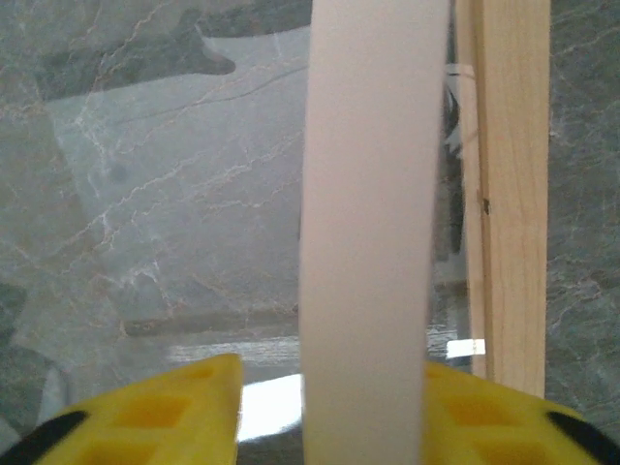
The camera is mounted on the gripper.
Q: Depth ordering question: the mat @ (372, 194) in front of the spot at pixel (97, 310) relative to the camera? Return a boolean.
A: true
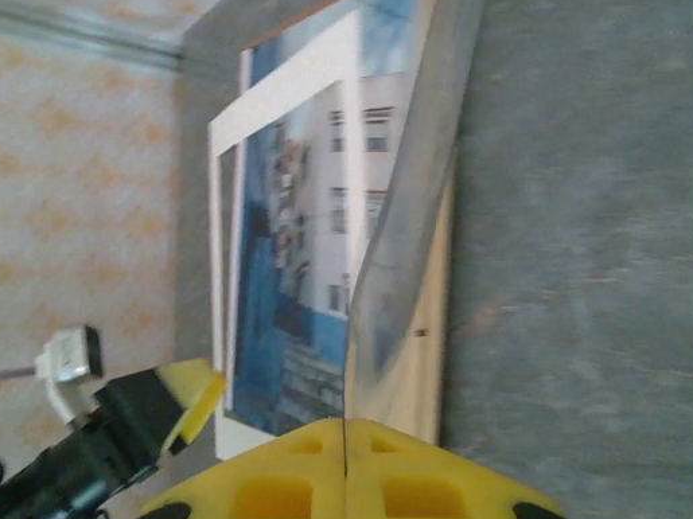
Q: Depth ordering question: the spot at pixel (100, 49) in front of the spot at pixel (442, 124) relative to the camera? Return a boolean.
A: false
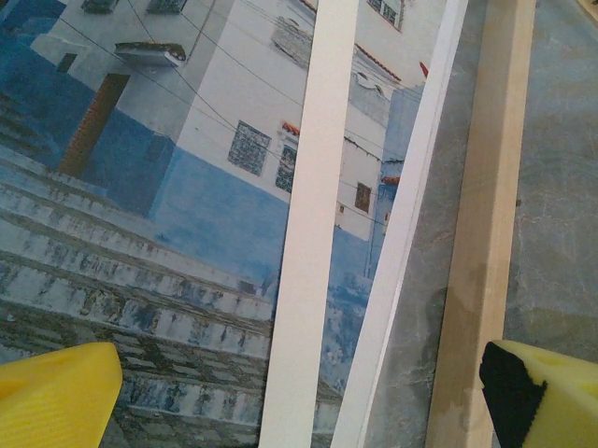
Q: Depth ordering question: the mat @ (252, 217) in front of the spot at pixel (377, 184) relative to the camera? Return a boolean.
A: true
